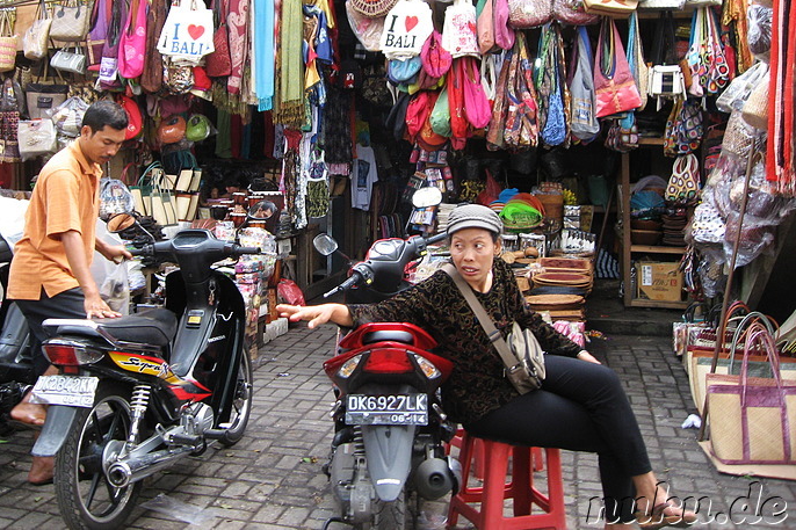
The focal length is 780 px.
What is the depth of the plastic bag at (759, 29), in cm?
426.0
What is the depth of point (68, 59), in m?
7.344
